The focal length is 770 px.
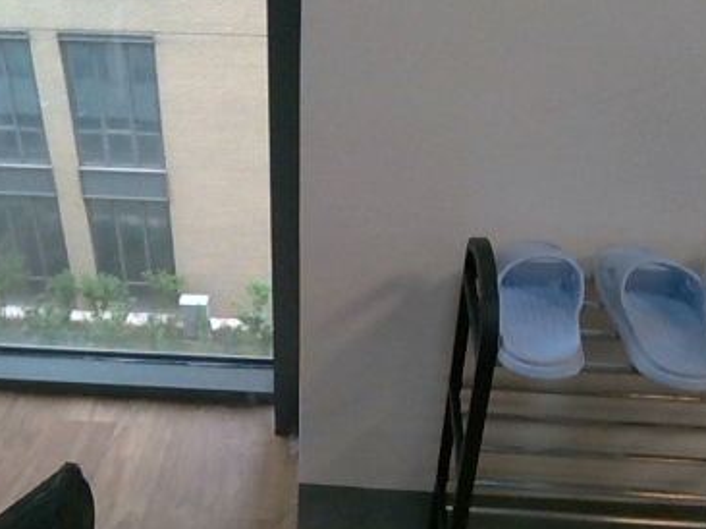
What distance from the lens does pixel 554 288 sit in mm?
758

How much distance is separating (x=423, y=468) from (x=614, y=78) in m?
0.52

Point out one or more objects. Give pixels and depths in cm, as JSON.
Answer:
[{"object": "rack", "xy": [458, 497], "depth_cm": 74.9}, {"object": "slides", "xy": [544, 306], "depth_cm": 73.4}]

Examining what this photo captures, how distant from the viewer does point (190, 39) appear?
1124 millimetres

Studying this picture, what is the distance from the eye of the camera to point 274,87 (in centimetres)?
95.8

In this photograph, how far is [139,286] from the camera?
1.36 m

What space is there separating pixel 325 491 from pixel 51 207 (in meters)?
0.68

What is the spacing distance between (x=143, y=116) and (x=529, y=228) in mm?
660

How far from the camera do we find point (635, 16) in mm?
729

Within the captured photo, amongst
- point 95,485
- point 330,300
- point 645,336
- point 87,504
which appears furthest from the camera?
point 95,485

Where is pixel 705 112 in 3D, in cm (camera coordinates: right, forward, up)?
(33.7, 75.9, 14.4)

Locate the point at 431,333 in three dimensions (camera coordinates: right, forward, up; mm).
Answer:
(89, 889, -80)

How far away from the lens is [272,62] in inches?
36.87

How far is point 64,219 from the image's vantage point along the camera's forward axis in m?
1.31

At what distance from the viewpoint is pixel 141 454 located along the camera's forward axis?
1.27 m

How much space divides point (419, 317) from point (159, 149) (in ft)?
1.85

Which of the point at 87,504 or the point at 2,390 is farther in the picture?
the point at 2,390

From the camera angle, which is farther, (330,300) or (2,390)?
(2,390)
